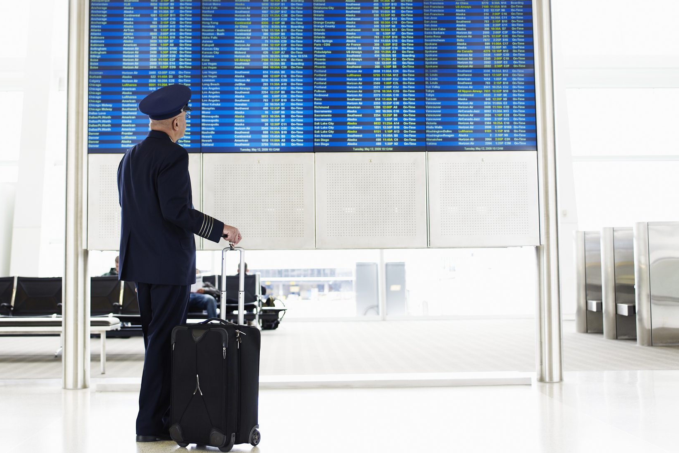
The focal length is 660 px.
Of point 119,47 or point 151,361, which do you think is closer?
point 151,361

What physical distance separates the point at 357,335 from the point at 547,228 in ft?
16.5

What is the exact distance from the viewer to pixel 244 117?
202 inches

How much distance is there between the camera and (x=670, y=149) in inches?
528

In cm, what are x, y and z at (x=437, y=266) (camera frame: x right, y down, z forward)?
(190, 77, 1301)

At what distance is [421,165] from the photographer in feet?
17.2

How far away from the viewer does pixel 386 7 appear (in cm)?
526

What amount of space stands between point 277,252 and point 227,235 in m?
9.27

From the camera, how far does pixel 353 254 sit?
12809 mm

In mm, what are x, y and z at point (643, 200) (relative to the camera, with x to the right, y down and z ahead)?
(5996, -510, 13331)

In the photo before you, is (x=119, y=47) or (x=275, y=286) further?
(x=275, y=286)

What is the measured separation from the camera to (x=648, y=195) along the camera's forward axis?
1333 cm

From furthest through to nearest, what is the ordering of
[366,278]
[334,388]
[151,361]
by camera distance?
[366,278]
[334,388]
[151,361]

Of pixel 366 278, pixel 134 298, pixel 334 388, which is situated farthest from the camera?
pixel 366 278

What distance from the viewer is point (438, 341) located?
346 inches

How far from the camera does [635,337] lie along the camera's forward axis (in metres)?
8.92

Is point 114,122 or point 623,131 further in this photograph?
point 623,131

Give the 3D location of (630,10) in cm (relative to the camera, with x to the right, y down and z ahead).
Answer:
(590, -437, 1362)

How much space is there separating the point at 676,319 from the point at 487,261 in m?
5.45

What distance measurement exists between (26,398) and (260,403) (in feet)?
5.60

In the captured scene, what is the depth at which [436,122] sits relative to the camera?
5262 mm

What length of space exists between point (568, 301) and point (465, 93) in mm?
8499

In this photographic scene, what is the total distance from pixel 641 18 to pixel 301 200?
11.5 metres
